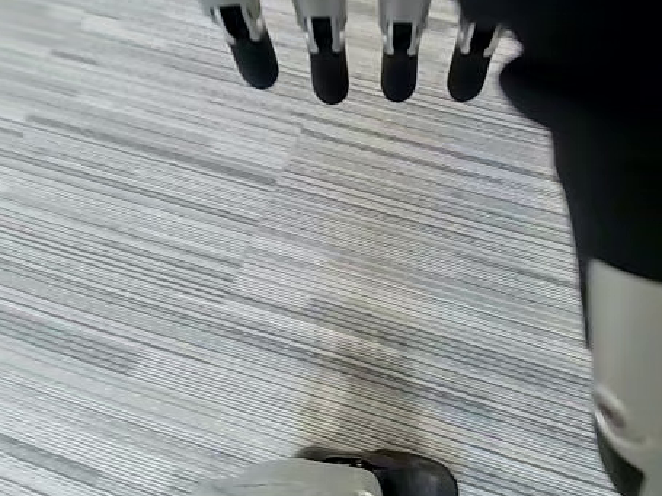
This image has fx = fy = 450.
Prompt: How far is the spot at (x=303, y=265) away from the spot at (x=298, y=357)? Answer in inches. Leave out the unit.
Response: 4.5

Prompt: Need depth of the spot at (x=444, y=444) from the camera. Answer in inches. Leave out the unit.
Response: 19.4

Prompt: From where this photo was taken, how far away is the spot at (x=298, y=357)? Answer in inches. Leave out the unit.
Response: 21.4

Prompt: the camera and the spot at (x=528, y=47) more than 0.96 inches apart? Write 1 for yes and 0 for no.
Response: 1

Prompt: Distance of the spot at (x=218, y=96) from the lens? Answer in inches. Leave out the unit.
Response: 26.7

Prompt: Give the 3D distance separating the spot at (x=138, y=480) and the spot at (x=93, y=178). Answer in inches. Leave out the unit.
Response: 15.4

